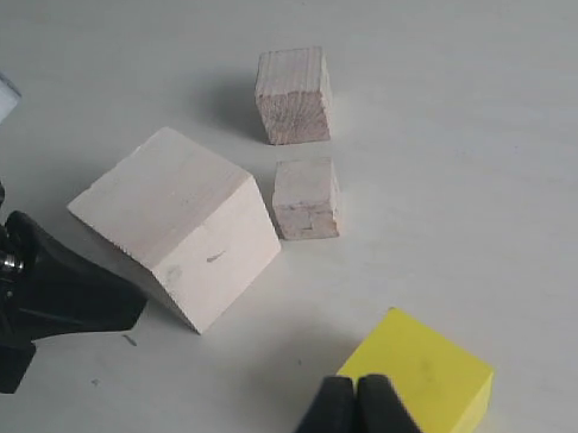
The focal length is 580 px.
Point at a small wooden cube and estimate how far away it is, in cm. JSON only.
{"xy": [293, 94], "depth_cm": 42.0}
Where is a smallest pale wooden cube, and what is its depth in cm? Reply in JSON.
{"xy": [306, 196], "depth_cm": 38.0}
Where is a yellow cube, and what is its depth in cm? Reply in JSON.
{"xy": [443, 386], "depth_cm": 27.5}
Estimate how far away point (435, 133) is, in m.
0.45
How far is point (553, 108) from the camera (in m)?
0.44
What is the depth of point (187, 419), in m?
0.35
